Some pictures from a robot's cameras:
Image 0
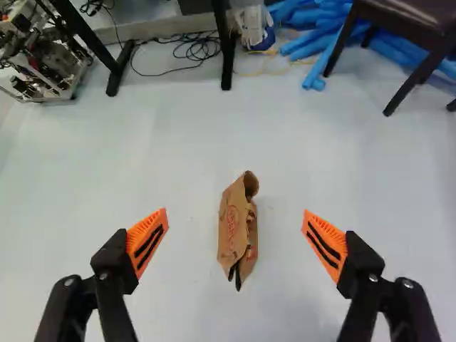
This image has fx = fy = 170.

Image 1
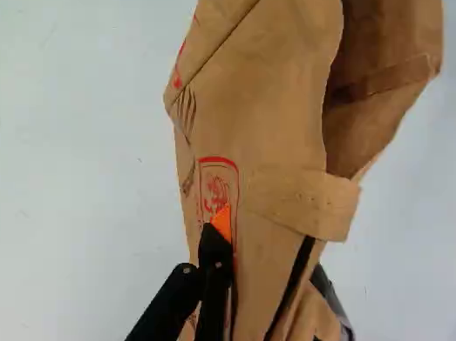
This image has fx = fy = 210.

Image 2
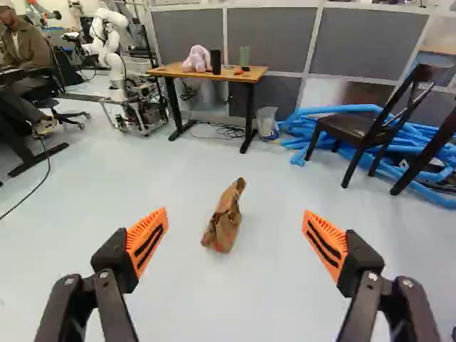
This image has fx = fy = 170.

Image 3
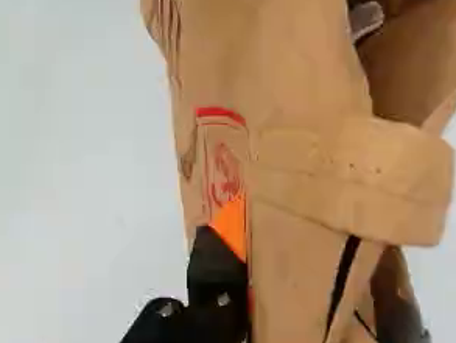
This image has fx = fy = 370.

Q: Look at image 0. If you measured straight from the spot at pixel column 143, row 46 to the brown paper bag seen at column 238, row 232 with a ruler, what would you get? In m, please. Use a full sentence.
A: As the crow flies, the spot at pixel column 143, row 46 to the brown paper bag seen at column 238, row 232 is 1.699 m.
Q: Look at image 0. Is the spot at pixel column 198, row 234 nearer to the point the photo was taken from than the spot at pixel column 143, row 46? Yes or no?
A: Yes.
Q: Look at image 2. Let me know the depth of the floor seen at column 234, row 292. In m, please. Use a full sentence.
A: From where the picture was taken, the floor seen at column 234, row 292 is about 0.860 m away.
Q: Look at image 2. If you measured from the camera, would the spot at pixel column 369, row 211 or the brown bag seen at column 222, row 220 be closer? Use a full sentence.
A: Between the spot at pixel column 369, row 211 and the brown bag seen at column 222, row 220, the one that comes first in depth is the brown bag seen at column 222, row 220.
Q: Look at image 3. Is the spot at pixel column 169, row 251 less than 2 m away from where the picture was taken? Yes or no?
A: Yes.
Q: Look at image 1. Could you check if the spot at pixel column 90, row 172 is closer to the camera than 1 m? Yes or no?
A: Yes.
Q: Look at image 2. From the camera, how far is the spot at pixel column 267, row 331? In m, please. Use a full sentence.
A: Judging by eye, the spot at pixel column 267, row 331 is 0.747 m from the camera.
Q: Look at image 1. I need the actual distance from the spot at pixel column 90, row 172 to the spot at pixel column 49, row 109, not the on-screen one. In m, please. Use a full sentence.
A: The spot at pixel column 90, row 172 and the spot at pixel column 49, row 109 sit about 0.229 m from each other.
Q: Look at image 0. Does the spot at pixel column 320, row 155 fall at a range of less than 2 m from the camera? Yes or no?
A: Yes.
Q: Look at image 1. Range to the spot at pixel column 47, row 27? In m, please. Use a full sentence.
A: Along the camera's viewing axis, the spot at pixel column 47, row 27 is 0.666 m out.
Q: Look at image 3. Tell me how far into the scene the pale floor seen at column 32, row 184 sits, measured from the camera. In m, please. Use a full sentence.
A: The image puts the pale floor seen at column 32, row 184 at a depth of 1.223 m.
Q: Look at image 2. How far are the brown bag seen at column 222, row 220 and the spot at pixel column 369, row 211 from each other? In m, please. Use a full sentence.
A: Measured in 3D, the distance from the brown bag seen at column 222, row 220 to the spot at pixel column 369, row 211 is 1.133 m.
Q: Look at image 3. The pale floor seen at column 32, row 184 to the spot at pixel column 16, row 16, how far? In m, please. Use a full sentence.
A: Taking depth into account, the pale floor seen at column 32, row 184 and the spot at pixel column 16, row 16 are 0.581 m apart.
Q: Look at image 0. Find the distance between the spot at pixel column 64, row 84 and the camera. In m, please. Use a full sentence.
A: The spot at pixel column 64, row 84 lies at roughly 1.188 m from the camera.
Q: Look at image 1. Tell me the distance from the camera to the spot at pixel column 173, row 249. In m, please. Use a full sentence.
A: The estimated depth of the spot at pixel column 173, row 249 from the camera is 0.662 m.
